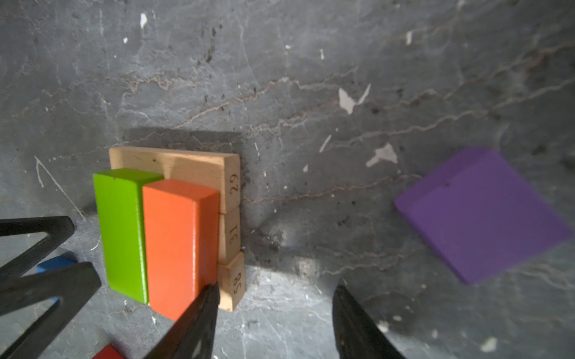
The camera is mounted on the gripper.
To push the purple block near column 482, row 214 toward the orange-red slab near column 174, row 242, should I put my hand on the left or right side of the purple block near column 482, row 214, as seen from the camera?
right

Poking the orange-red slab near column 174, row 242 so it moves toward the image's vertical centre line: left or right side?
left

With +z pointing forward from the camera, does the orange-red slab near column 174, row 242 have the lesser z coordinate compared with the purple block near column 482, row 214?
no

